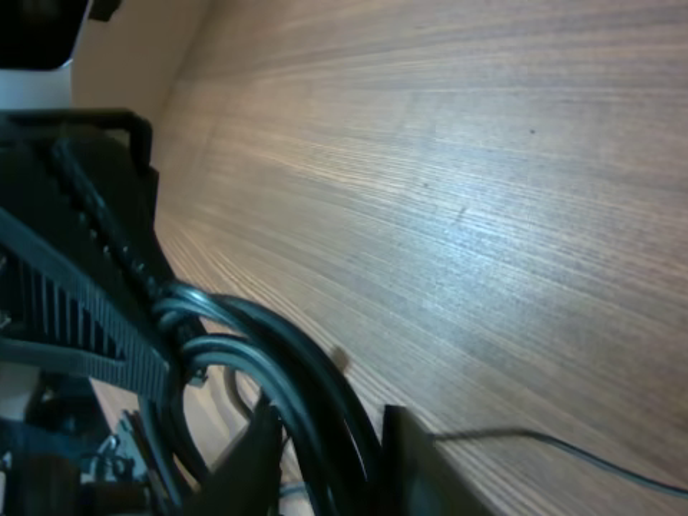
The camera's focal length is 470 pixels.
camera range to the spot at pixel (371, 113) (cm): 44.4
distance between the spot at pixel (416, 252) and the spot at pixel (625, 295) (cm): 14.6
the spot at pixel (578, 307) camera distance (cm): 26.7
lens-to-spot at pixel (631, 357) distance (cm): 24.2
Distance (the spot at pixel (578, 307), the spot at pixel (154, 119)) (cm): 83.4
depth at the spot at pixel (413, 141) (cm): 39.6
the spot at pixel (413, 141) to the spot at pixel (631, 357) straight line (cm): 23.4
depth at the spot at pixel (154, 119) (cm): 87.3
